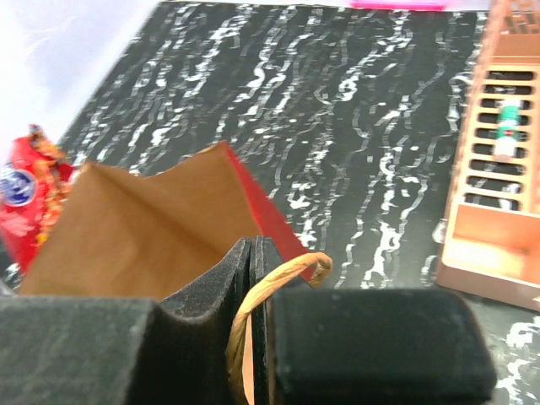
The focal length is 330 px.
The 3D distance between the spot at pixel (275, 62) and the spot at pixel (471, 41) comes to thirty-one centimetres.
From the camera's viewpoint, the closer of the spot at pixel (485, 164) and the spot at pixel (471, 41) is the spot at pixel (485, 164).
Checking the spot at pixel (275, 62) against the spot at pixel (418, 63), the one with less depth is the spot at pixel (418, 63).
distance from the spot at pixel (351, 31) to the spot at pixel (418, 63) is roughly fourteen centimetres
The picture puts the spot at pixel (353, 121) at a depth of forty-nine centimetres.
